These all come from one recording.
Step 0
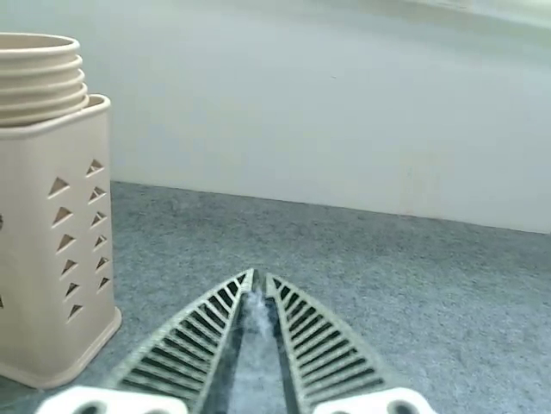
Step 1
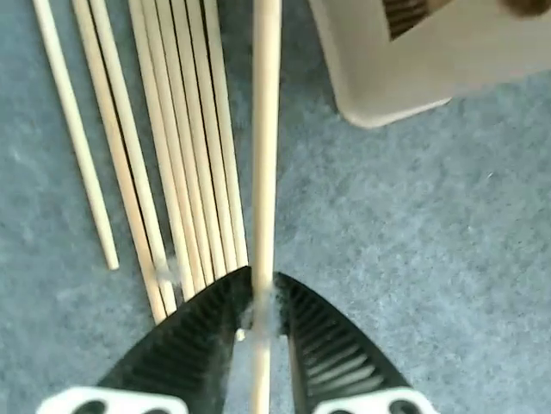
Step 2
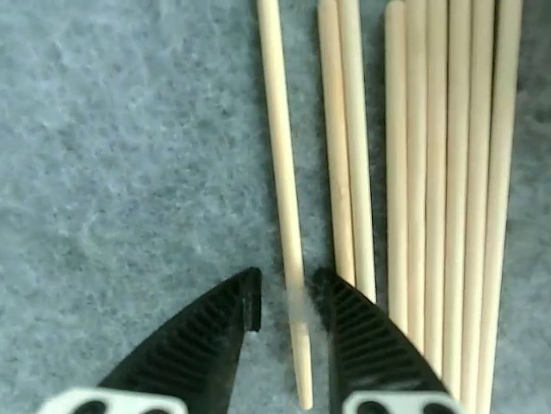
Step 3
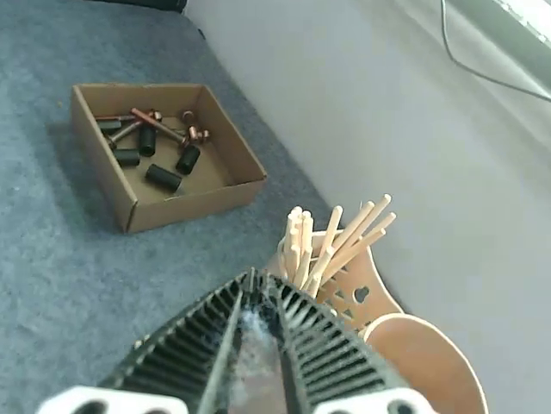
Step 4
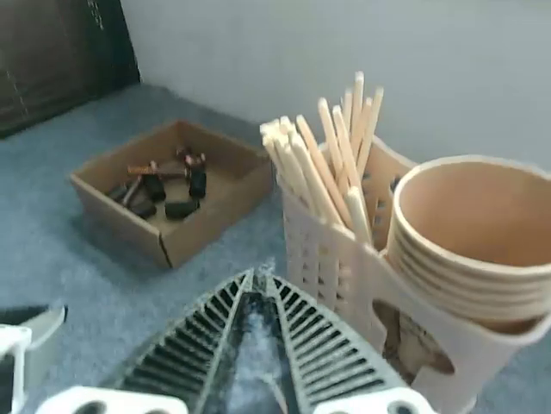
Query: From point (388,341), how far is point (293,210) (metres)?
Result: 0.091
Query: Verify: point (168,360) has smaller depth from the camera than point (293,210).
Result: Yes.
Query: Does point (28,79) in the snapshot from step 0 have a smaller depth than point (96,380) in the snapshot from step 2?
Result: No.
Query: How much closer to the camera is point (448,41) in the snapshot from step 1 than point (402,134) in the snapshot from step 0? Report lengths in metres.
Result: 0.345
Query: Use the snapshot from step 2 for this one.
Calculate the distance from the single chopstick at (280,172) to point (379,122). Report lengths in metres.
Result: 0.033
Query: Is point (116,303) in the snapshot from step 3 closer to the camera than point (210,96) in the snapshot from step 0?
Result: Yes.
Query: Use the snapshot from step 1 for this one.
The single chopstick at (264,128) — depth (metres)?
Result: 0.099
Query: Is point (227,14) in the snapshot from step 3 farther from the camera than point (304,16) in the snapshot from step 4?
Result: Yes.
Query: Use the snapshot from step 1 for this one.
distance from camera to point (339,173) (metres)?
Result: 0.200
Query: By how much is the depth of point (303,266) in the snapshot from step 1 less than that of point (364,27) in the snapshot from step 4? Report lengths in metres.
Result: 0.199
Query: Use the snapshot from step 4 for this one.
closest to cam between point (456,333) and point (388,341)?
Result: point (456,333)
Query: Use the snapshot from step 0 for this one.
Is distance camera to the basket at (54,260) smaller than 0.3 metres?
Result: Yes.
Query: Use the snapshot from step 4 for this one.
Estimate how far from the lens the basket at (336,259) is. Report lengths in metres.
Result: 0.207
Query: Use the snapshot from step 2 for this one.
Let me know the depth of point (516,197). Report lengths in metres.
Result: 0.121
